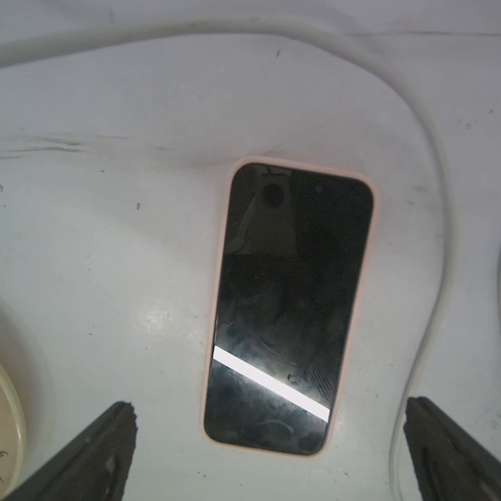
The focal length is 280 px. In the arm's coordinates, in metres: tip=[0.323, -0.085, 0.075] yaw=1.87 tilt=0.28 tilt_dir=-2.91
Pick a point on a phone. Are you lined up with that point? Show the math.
Phone: pixel (300, 209)
Where the gripper would land: (254, 327)
Offset right in the image ≈ 0.024 m
Offset up in the image ≈ 0.060 m
Image right, in the arm's axes = (cos(yaw), sin(yaw)) = (cos(1.87), sin(1.87)) = (-0.295, 0.956)
Image up, in the arm's axes = (-sin(yaw), cos(yaw)) = (-0.956, -0.295)
Move = offset right * image right + offset up * image up = 0.024 * (-0.295, 0.956) + 0.060 * (-0.956, -0.295) = (-0.064, 0.005) m
New position = tip + move = (0.323, -0.085) + (-0.064, 0.005) = (0.259, -0.080) m
Distance to move = sqrt((-0.064)^2 + 0.005^2) = 0.064 m
Lined up (within 0.02 m)? 0.064 >= 0.02, so no
